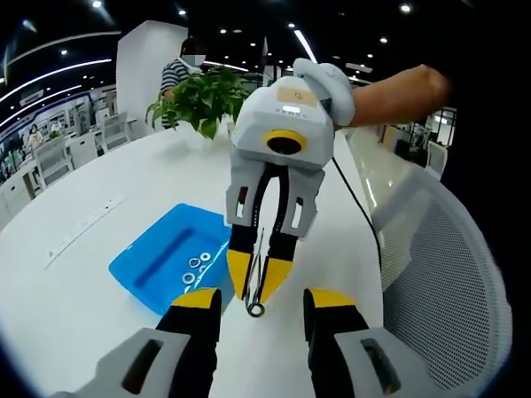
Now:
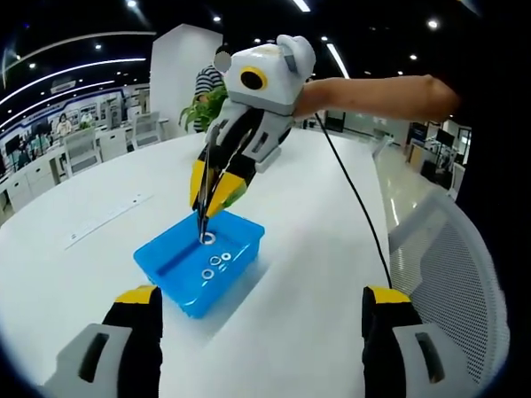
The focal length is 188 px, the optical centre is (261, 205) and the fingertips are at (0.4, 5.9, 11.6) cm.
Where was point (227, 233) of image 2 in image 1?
[204, 231]
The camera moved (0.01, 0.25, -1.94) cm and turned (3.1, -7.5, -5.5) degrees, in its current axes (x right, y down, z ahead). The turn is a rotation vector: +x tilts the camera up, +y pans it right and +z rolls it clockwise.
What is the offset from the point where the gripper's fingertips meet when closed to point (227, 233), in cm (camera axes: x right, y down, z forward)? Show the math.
Match in image 1: (204, 231)
Lens distortion: small
Without the rotation = (204, 231) rotated by (-3.1, 7.5, 5.5) degrees = (227, 236)
Shift in y = 236 - 233 = 3 px, too small to triangulate
Depth by eye ~ 32.4 cm
Right of the camera = (x - centre x) * depth / focal length = (227 - 261) * 32.4 / 188 = -5.9 cm
Down from the camera = (y - centre y) * depth / focal length = (233 - 205) * 32.4 / 188 = 4.8 cm
From the fingertips = (right, down, depth) - fingertips = (-5.9, 4.8, 32.4) - (0.4, 5.9, 11.6) = (-6.3, -1.1, 20.8) cm
Would the fingertips close on that exact spot? no
